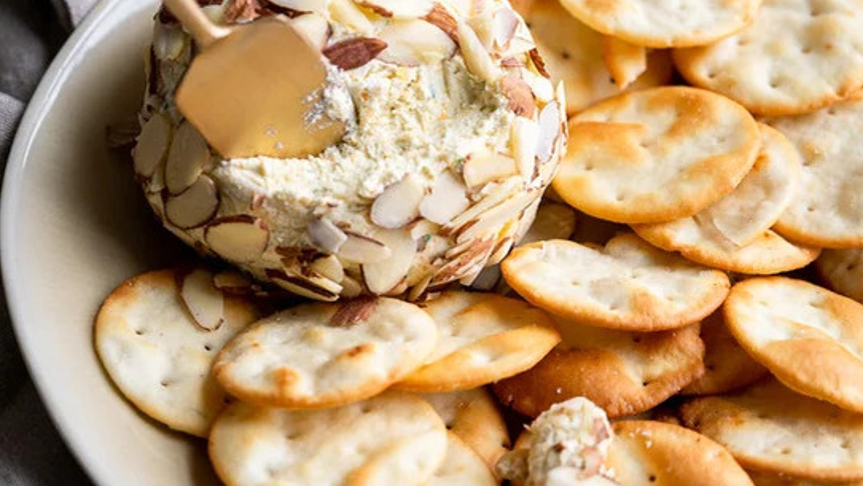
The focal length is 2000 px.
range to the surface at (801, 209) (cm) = 47.8
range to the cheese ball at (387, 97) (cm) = 43.2
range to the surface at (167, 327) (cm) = 45.1
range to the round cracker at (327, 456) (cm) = 42.5
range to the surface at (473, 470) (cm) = 43.4
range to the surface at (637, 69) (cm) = 49.7
